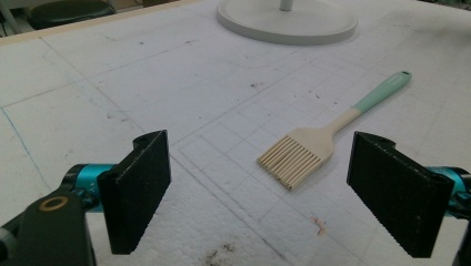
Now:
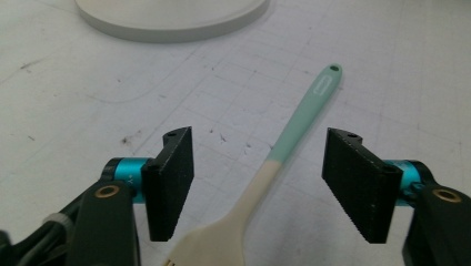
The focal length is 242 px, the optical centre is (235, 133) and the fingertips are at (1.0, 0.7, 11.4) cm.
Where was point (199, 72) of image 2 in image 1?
[301, 61]
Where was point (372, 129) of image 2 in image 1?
[433, 112]
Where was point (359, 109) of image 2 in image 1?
[423, 99]
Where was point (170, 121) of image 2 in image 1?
[282, 81]
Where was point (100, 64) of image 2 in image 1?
[234, 47]
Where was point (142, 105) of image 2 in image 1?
[263, 71]
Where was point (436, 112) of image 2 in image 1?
out of view
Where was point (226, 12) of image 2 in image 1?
[322, 31]
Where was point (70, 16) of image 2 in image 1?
[212, 21]
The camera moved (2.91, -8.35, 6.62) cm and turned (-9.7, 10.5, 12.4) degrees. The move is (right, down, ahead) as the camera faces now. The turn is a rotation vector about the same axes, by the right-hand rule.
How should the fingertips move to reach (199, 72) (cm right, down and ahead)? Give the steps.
In image 1: (301, 61)
Lens distortion: small
With the camera's turn undone = (301, 61) rotated by (9.7, -10.5, -12.4) degrees = (236, 8)
Disparity in y = 8 - 72 = -64 px
Pixels from centre = 8 - 133 = -125 px
Depth = (focal length · move down - pixels from centre · move ahead) / disparity = (242 · (-8.35) - (-125) · 6.62) / (-64) = (-2020.7 - (-827.5)) / (-64) = -1193.2 / (-64) = 18.6 cm
Right of the camera = (x - centre x) · depth / focal length = (199 - 235) · 18.6 / 242 = -2.8 cm
Down from the camera = (y - centre y) · depth / focal length = (72 - 133) · 18.6 / 242 = -4.7 cm
From the fingertips = (right, down, depth) - fingertips = (-2.8, -4.7, 18.6) - (1.0, 0.7, 11.4) = (-3.8, -5.4, 7.2) cm
Between the fingers? no
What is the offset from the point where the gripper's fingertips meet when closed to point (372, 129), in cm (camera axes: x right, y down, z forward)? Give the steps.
In image 1: (433, 112)
Lens distortion: small
With the camera's turn undone = (433, 112) rotated by (9.7, -10.5, -12.4) degrees = (362, 40)
Disparity in y = 40 - 129 = -89 px
Pixels from centre = 40 - 133 = -93 px
Depth = (focal length · move down - pixels from centre · move ahead) / disparity = (242 · (-8.35) - (-93) · 6.62) / (-89) = (-2020.7 - (-615.66)) / (-89) = -1405.04 / (-89) = 15.8 cm
Right of the camera = (x - centre x) · depth / focal length = (372 - 235) · 15.8 / 242 = 8.9 cm
Down from the camera = (y - centre y) · depth / focal length = (129 - 133) · 15.8 / 242 = -0.3 cm
From the fingertips = (right, down, depth) - fingertips = (8.9, -0.3, 15.8) - (1.0, 0.7, 11.4) = (7.9, -1.0, 4.4) cm
Between the fingers? no
